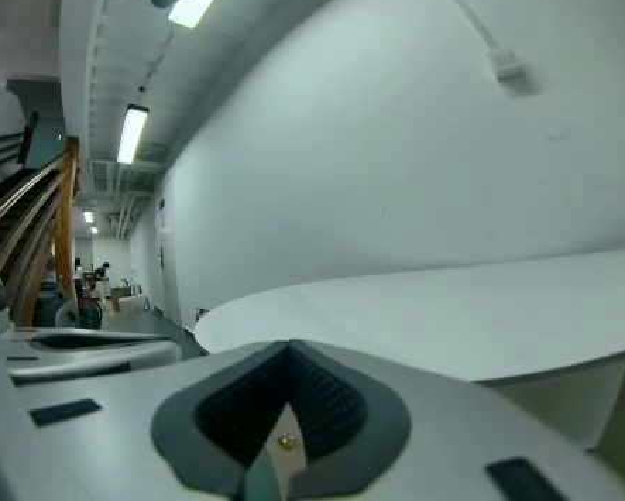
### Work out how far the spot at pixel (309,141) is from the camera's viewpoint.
Around 901 millimeters.

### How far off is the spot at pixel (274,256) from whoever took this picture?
Around 1103 millimeters.

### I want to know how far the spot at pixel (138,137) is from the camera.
Around 1625 millimeters.

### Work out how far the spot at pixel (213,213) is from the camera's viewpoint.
Around 1527 millimeters.

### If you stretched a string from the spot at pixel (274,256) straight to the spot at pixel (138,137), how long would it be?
Around 2079 millimeters.

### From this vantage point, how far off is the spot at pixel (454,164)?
Around 562 millimeters.

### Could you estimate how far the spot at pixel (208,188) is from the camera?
Around 1585 millimeters.

